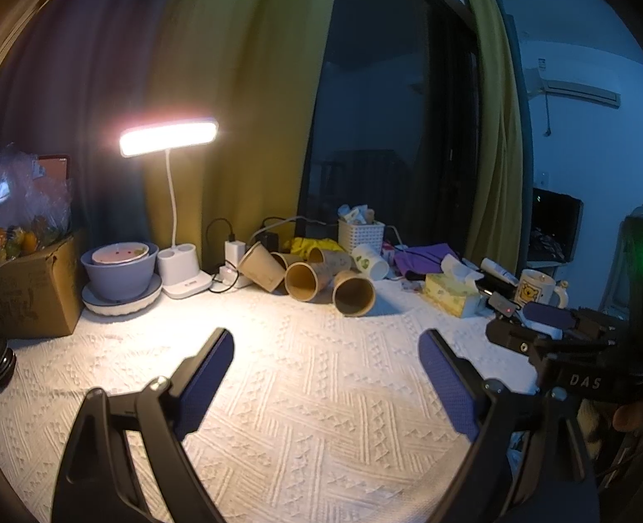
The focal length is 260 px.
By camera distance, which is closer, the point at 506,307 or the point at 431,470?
the point at 431,470

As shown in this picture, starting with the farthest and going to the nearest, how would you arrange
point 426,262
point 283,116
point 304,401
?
point 426,262 → point 283,116 → point 304,401

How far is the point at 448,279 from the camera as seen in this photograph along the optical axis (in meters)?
0.48

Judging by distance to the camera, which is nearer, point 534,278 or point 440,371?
point 440,371

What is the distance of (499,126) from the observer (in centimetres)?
89.7

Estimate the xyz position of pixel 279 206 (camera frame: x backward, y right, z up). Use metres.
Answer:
(-0.591, -0.099, 0.130)

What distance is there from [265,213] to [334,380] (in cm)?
41.1

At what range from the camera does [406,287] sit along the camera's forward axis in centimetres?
55.4

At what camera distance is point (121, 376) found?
221mm

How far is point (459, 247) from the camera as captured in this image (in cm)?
113.4

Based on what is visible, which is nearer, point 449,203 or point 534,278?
point 534,278

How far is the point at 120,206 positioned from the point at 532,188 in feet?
5.25

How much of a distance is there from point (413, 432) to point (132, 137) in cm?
50.3

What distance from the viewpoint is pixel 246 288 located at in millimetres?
501

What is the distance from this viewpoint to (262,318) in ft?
1.32

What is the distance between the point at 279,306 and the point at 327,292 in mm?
112

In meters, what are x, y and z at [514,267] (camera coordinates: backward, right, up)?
(-1.051, 0.998, -0.023)

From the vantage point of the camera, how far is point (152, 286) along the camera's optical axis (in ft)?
1.32

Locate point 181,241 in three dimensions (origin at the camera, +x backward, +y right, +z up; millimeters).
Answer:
(-486, -299, 45)

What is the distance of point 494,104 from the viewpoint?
2.804 feet

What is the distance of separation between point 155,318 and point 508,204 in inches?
55.97

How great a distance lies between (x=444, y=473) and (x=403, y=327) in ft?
0.86

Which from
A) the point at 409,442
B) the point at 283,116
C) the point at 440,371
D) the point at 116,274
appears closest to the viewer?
the point at 440,371
